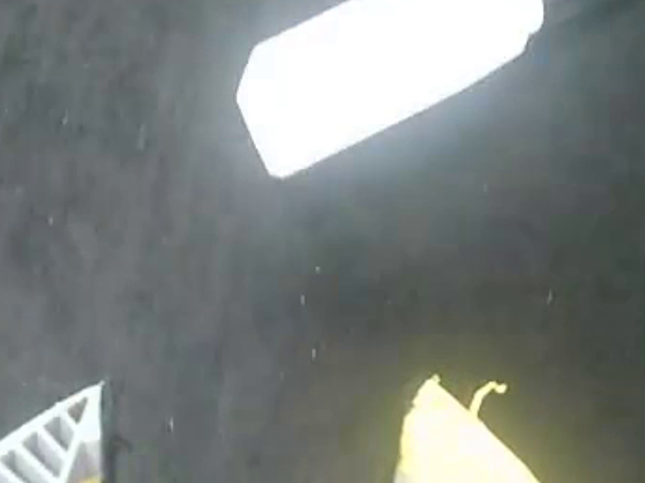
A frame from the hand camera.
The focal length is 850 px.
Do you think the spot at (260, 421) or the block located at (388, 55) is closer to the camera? The block located at (388, 55) is closest.
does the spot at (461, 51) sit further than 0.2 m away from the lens No.
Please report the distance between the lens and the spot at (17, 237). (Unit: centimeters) Depth: 18 cm.
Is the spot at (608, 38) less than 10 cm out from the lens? No.
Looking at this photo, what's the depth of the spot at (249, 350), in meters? That's 0.18 m.
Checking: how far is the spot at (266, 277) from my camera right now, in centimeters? Maybe 18 cm.
